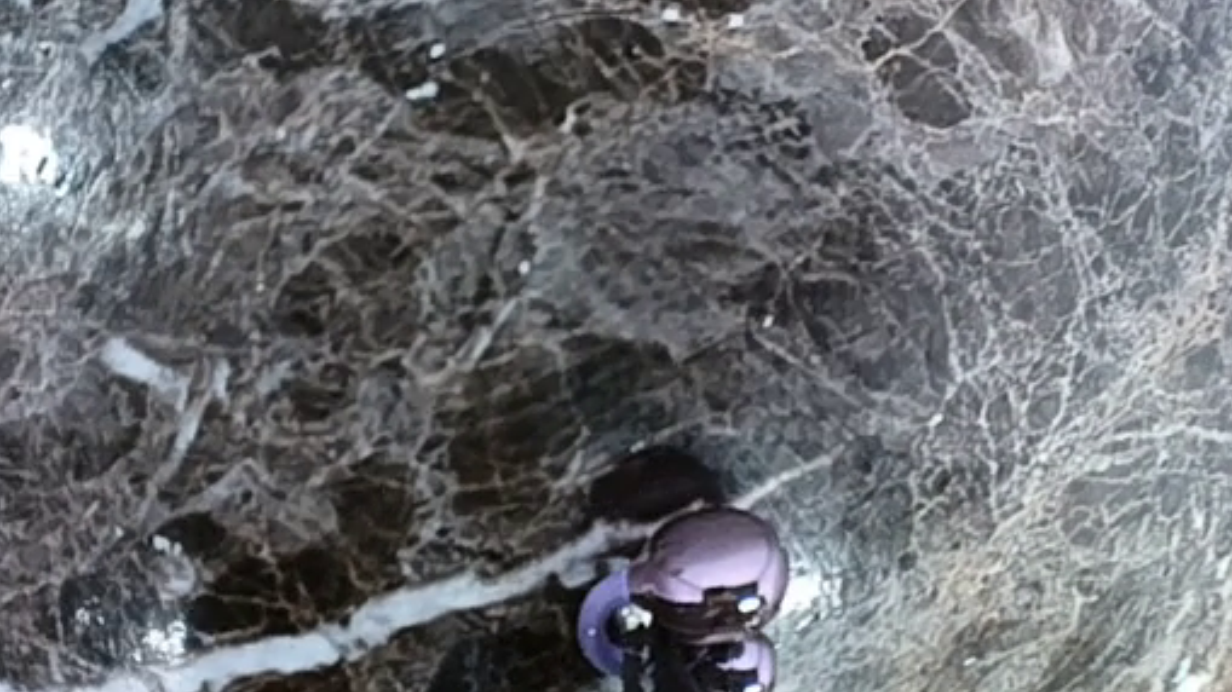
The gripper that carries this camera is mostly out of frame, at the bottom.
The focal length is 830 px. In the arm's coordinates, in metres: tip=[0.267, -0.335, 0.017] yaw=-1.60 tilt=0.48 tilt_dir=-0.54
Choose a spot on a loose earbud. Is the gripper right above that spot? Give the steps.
Loose earbud: pixel (707, 572)
Going straight down, the gripper lands at: (551, 647)
Gap right in the picture ≈ 0.016 m
Gap up in the picture ≈ 0.014 m
Picture right, in the arm's axes = (cos(yaw), sin(yaw)) = (cos(-1.60), sin(-1.60)) = (-0.029, -1.000)
Picture up, in the arm's axes = (-sin(yaw), cos(yaw)) = (1.000, -0.029)
Move = gap right × picture right + gap up × picture up = 0.016 × (-0.029, -1.000) + 0.014 × (1.000, -0.029) = (0.014, -0.016) m
New position = tip + move = (0.267, -0.335) + (0.014, -0.016) = (0.281, -0.351) m
Distance to move = √(0.014² + (-0.016)²) = 0.021 m
Lined up (within 0.02 m)? 0.021 ≥ 0.02, so no
